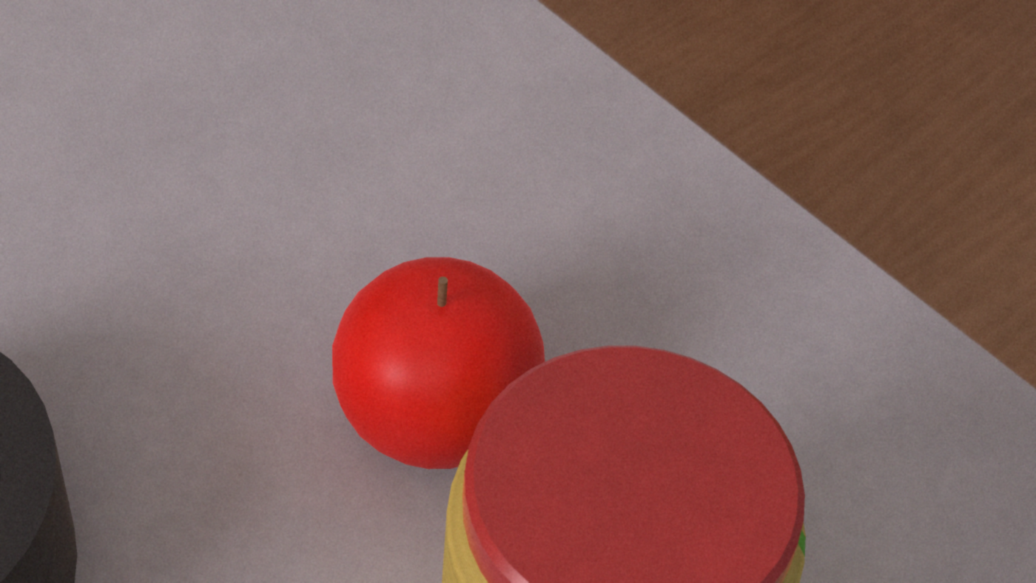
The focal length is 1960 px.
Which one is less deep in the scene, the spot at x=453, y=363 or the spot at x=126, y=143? The spot at x=453, y=363 is nearer the lens.
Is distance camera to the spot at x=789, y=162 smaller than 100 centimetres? No
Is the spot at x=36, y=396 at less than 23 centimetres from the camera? No
